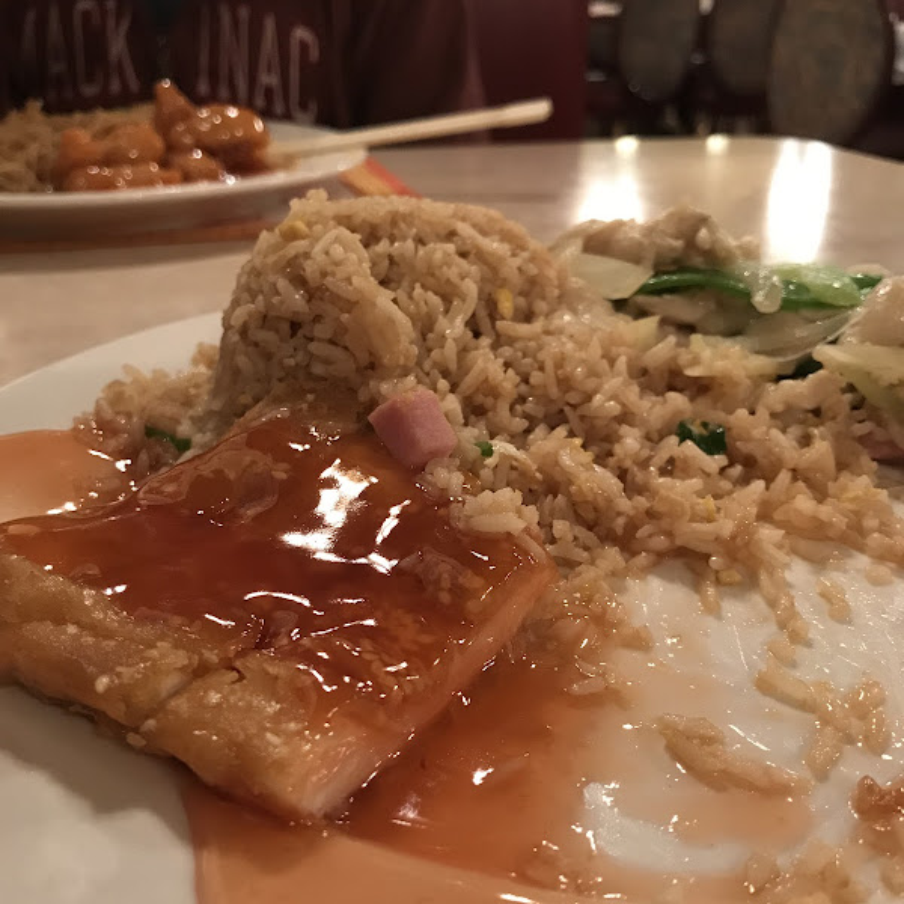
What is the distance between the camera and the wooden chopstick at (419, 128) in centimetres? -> 70.7 centimetres
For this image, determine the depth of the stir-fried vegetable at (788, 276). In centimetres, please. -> 47.9 centimetres
